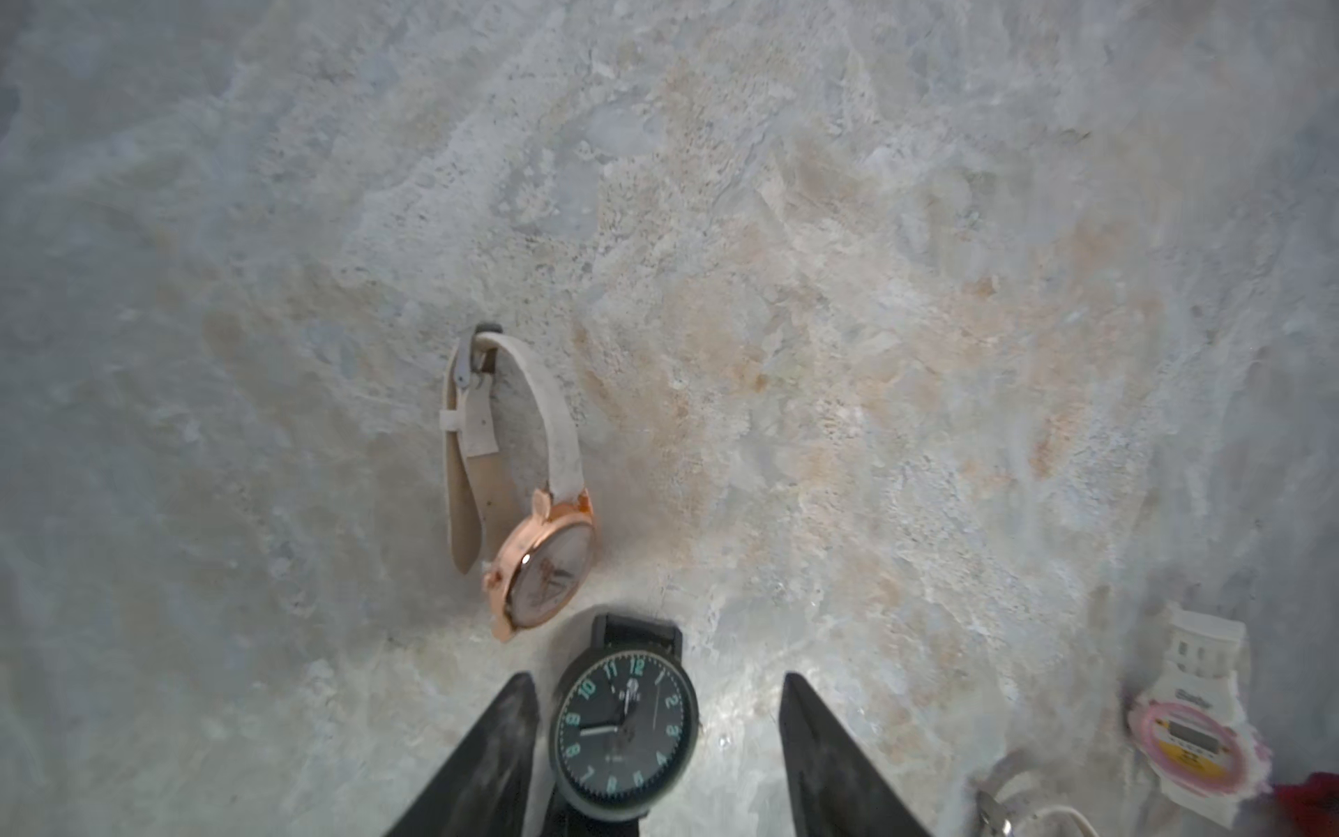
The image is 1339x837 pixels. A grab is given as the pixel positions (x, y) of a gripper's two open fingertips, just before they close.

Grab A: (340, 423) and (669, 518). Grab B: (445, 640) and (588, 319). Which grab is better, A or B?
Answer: A

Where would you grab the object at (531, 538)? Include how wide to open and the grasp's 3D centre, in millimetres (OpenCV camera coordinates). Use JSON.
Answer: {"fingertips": [[491, 298], [552, 647]], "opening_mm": 85, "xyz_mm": [-35, 12, 119]}

